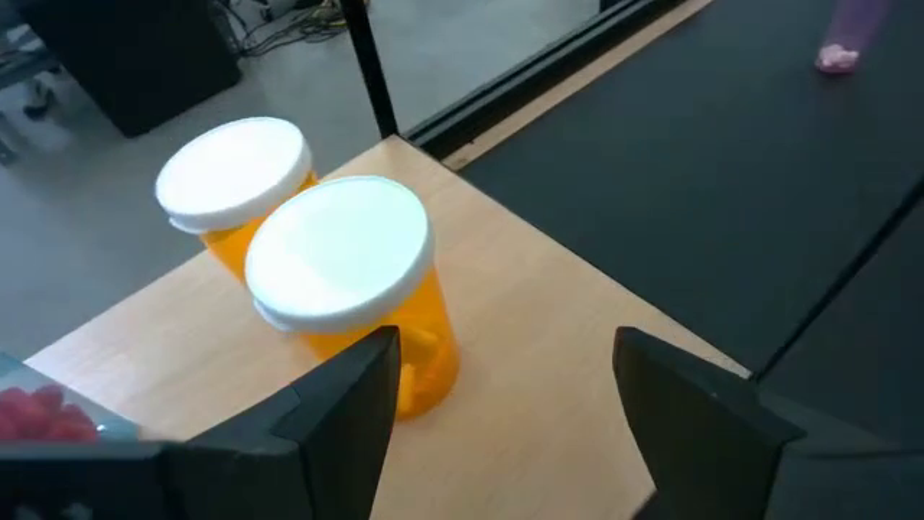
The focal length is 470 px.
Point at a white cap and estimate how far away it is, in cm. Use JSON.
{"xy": [238, 168], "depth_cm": 13.5}
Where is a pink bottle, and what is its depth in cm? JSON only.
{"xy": [852, 35], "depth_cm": 28.4}
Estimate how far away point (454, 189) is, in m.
0.213
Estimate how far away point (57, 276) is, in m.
1.637
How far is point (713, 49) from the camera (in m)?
0.334
